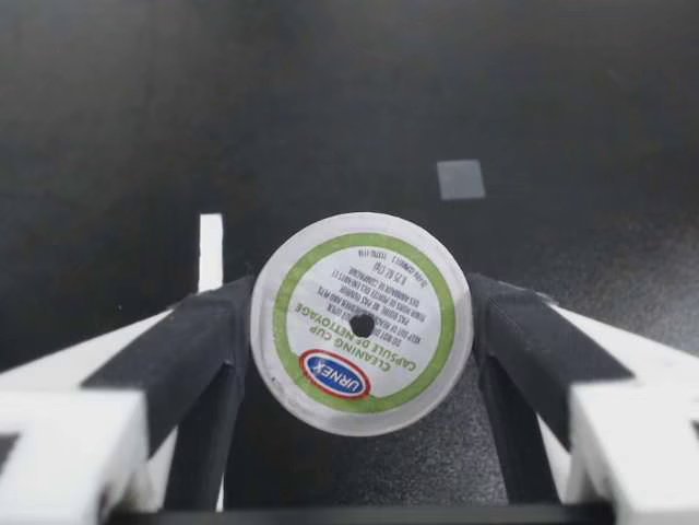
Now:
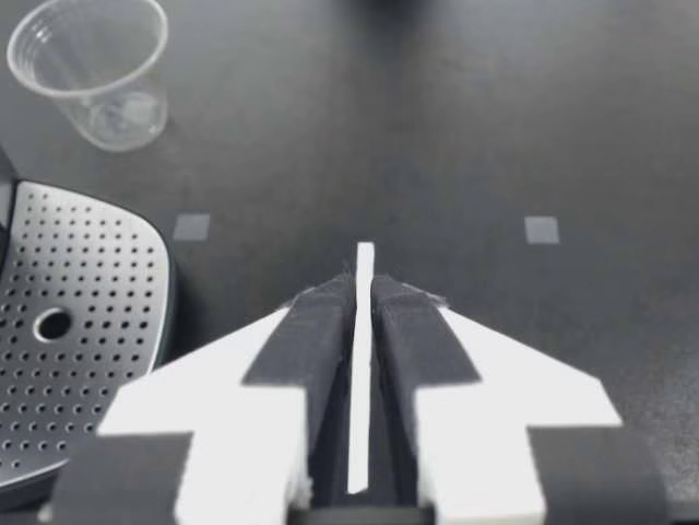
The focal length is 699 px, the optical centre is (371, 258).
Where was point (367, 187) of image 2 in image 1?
[209, 129]
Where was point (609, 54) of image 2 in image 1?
out of view
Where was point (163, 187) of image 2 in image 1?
out of view
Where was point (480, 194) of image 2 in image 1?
[371, 129]
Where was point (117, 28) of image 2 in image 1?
out of view
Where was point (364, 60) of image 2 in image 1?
out of view
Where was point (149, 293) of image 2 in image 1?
out of view
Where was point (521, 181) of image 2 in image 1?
[429, 107]
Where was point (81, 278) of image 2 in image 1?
out of view
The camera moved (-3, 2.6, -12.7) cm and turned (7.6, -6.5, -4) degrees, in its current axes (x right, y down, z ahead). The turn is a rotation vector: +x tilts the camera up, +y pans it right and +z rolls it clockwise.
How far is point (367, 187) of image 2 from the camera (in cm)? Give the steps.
Match in image 1: (209, 129)
Lens distortion: small
Corrected for the turn = (209, 129) rotated by (-7.6, 6.5, 4) degrees = (299, 217)
Disparity in x = 299 − 367 = -68 px
Pixels from centre = 299 − 371 = -72 px
Depth = (focal length × move right − pixels from centre × move ahead) ÷ disparity = (699 × (-3) − (-72) × (-12.7)) ÷ (-68) = (-2097 − 914.4) ÷ (-68) = -3011.4 ÷ (-68) = 44.3 cm
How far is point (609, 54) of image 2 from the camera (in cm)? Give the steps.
Match in image 1: out of view, so can't triangulate
Depth by eye ≈ 50.0 cm
